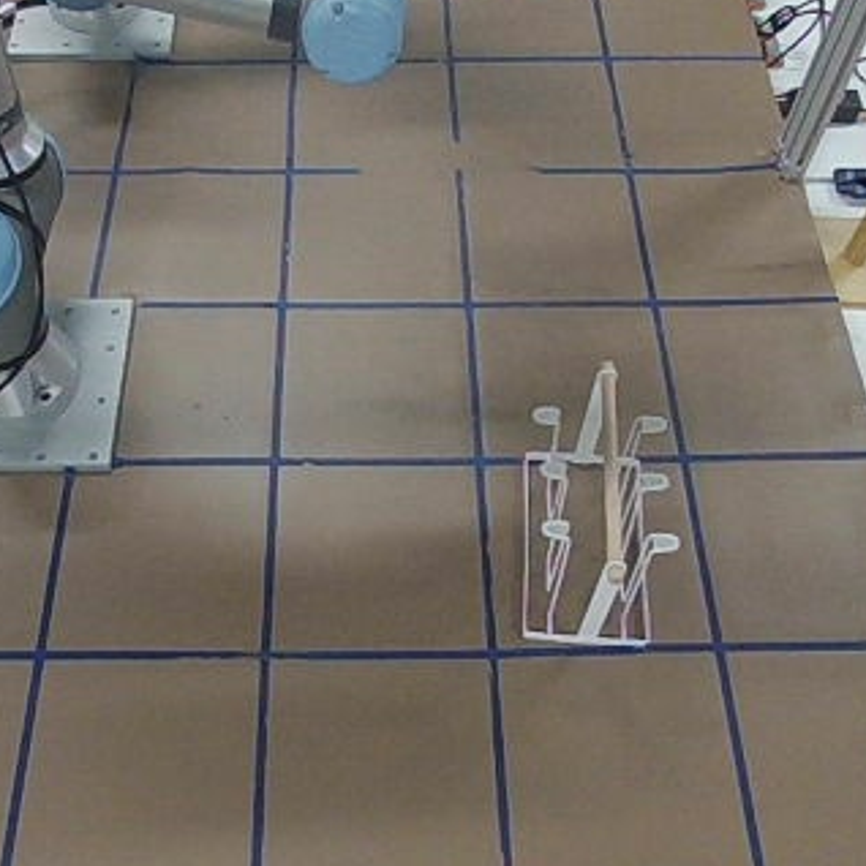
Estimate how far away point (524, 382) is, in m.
1.232
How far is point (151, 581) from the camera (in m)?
1.105
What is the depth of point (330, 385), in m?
1.233
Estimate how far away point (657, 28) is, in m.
1.573
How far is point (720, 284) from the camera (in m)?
1.307
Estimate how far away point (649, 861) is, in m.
0.954
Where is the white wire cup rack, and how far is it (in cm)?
(584, 540), 111.9 cm
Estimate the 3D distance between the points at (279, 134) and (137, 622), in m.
0.770
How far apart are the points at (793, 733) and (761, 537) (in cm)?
22.5
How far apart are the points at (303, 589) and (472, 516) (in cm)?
21.0
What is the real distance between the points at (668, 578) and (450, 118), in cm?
77.2
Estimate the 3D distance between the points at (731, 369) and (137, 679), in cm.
79.5
